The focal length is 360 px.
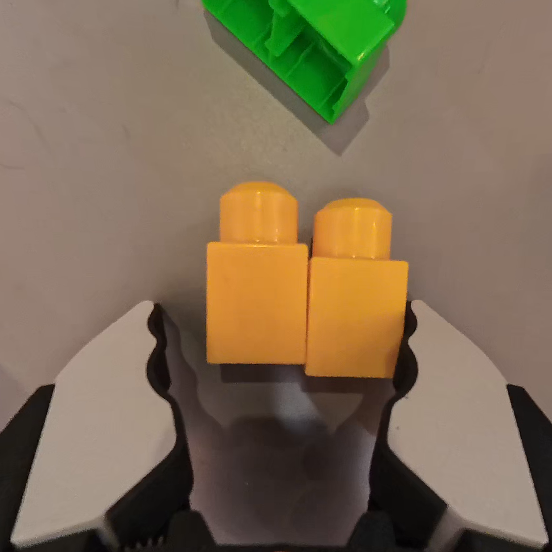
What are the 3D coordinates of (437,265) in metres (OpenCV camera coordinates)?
(0.065, -0.003, 0.146)

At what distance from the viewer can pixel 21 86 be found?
14.6cm

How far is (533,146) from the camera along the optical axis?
0.492 feet

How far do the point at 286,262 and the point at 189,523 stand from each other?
77mm

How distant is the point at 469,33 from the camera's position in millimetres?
152

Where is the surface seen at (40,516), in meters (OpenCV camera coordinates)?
(-0.039, 0.040, 0.055)

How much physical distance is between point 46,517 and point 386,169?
0.147 meters

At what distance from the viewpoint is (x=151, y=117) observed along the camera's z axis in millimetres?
147

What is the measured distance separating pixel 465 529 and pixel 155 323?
94mm

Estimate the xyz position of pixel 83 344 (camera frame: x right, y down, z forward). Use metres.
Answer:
(-0.076, 0.029, 0.141)

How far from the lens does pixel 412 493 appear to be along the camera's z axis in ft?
0.197

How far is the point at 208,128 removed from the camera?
0.147 meters

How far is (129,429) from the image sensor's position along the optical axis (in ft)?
0.235

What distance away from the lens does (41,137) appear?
146mm

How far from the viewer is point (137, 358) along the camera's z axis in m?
0.093

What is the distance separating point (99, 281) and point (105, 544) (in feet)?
0.343
